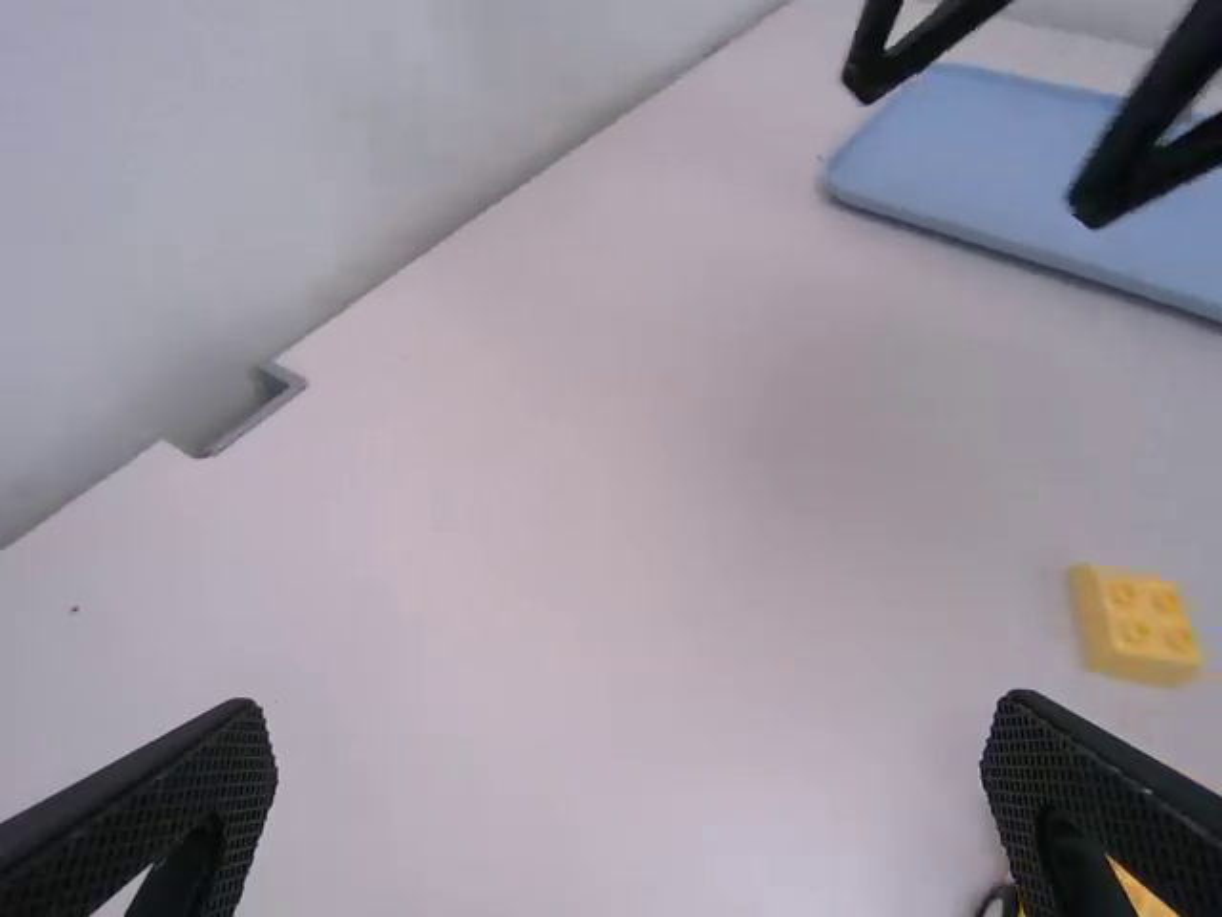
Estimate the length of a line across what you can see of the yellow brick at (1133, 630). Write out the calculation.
Actual size ≈ 4.1 cm
Opposite edges: (1125, 677), (1143, 577)
Size in the image = √((1143 − 1125)² + (677 − 577)²) = 102 px
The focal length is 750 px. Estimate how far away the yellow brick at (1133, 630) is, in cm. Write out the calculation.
Depth = focal length × actual size / size in the image = 750 × 4.1 / 102 = 30.1 cm
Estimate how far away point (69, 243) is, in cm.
31.2
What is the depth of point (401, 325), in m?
0.418
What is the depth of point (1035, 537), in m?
0.329
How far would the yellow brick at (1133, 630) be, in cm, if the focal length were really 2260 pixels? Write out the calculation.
Depth = focal length × actual size / size in the image = 2260 × 4.1 / 102 = 90.8 cm
